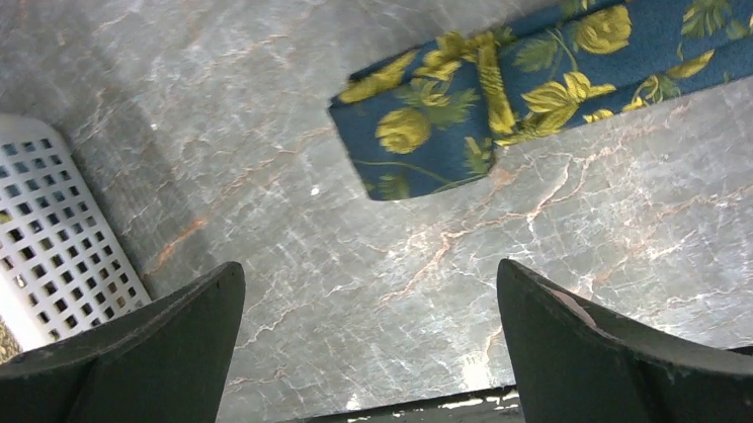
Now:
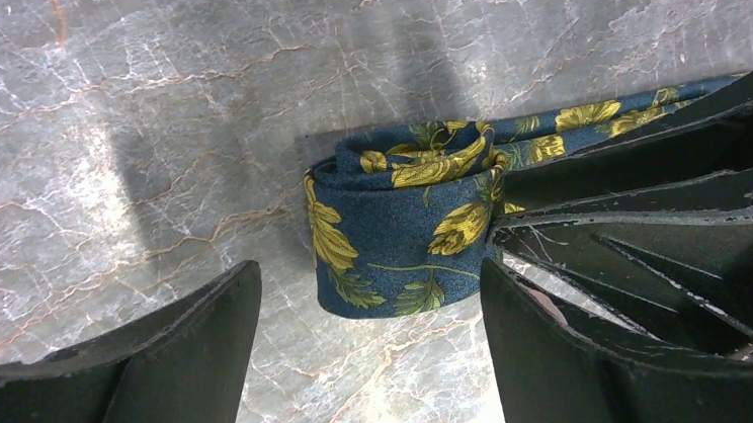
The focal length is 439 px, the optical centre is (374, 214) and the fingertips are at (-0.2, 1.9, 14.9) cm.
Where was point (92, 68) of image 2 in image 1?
[212, 52]
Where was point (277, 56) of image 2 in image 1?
[311, 12]
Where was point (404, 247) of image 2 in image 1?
[367, 146]
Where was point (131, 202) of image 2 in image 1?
[246, 131]
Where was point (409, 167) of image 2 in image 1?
[352, 87]
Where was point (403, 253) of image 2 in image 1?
[369, 151]
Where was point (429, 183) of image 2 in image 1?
[366, 98]
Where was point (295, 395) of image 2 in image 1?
[372, 265]
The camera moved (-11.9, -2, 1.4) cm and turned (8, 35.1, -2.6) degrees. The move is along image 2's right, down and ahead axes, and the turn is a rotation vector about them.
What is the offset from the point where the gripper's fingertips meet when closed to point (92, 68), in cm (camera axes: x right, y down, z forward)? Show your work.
Match in image 1: (212, 52)
Lens distortion: small
Corrected for the turn = (212, 52) rotated by (-8, -35.1, 2.6) degrees = (-217, 26)
Parallax in x = -217 - 92 = -309 px
Pixels from centre = -217 - 374 = -591 px
Depth = (focal length * move right - pixels from centre * move ahead) / parallax = (439 * (-11.9) - (-591) * 1.4) / (-309) = (-5224.1 - (-827.4)) / (-309) = -4396.7 / (-309) = 14.2 cm
Right of the camera = (x - centre x) * depth / focal length = (92 - 374) * 14.2 / 439 = -9.1 cm
Down from the camera = (y - centre y) * depth / focal length = (68 - 214) * 14.2 / 439 = -4.7 cm
Offset = (right, down, depth) - fingertips = (-9.1, -4.7, 14.2) - (-0.2, 1.9, 14.9) = (-8.9, -6.6, -0.7) cm
Is that point where the fingertips would close? no
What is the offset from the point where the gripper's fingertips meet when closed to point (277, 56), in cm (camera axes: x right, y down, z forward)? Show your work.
Match in image 1: (311, 12)
Lens distortion: small
Corrected for the turn = (311, 12) rotated by (-8, -35.1, 2.6) degrees = (-9, 20)
Parallax in x = -9 - 277 = -286 px
Pixels from centre = -9 - 374 = -383 px
Depth = (focal length * move right - pixels from centre * move ahead) / parallax = (439 * (-11.9) - (-383) * 1.4) / (-286) = (-5224.1 - (-536.2)) / (-286) = -4687.9 / (-286) = 16.4 cm
Right of the camera = (x - centre x) * depth / focal length = (277 - 374) * 16.4 / 439 = -3.6 cm
Down from the camera = (y - centre y) * depth / focal length = (56 - 214) * 16.4 / 439 = -5.9 cm
Offset = (right, down, depth) - fingertips = (-3.6, -5.9, 16.4) - (-0.2, 1.9, 14.9) = (-3.4, -7.8, 1.5) cm
Is that point where the fingertips would close? no
